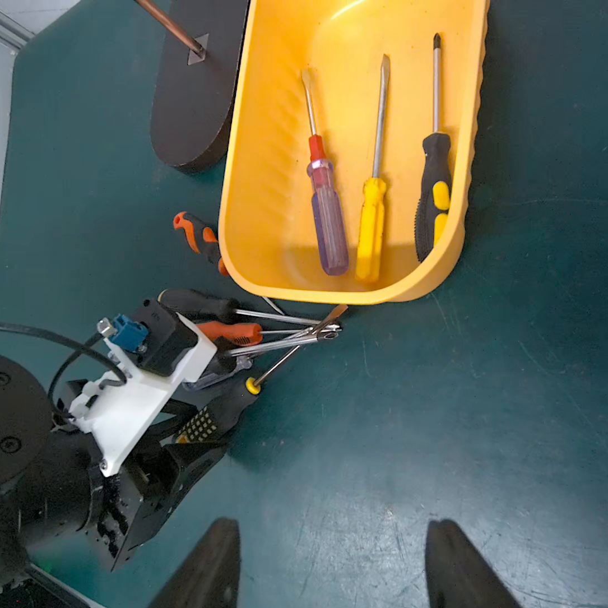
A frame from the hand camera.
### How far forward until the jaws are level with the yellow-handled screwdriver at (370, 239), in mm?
200 mm

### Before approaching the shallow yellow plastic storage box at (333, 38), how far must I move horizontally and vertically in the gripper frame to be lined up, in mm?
right 11 mm / up 151 mm

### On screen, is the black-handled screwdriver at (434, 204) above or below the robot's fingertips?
above

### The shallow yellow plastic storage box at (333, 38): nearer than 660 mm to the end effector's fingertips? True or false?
true

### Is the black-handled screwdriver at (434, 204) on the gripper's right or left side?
right

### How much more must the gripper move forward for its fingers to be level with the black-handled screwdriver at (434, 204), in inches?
7.2 in

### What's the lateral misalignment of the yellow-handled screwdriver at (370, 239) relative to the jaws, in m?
right 0.036 m

